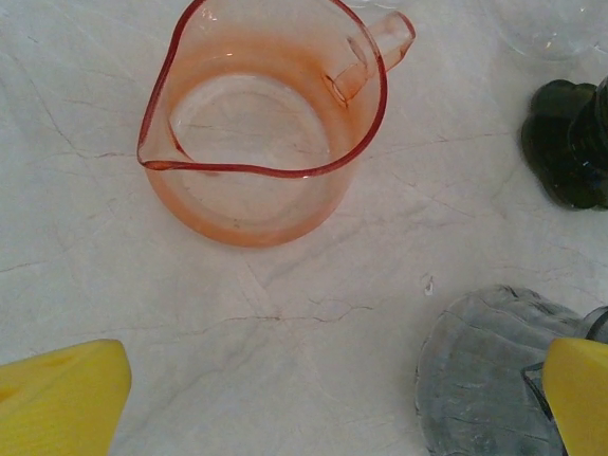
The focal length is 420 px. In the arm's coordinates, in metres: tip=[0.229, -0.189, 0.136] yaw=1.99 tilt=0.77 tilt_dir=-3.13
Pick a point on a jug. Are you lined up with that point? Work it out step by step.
Jug: pixel (264, 108)
Where the gripper would land, going straight down: (247, 332)
Gap right in the image: about 0.004 m
Gap up in the image: about 0.117 m
Image right, in the arm's axes = (cos(yaw), sin(yaw)) = (cos(1.99), sin(1.99)) = (-0.407, 0.913)
Image up, in the arm's axes = (-sin(yaw), cos(yaw)) = (-0.913, -0.407)
Move = gap right * image right + gap up * image up = 0.004 * (-0.407, 0.913) + 0.117 * (-0.913, -0.407) = (-0.108, -0.044) m
Goal = tip + move = (0.229, -0.189) + (-0.108, -0.044) = (0.121, -0.233) m
Length of the move = sqrt((-0.108)^2 + (-0.044)^2) = 0.117 m
Lined up (within 0.02 m)? 0.117 >= 0.02, so no
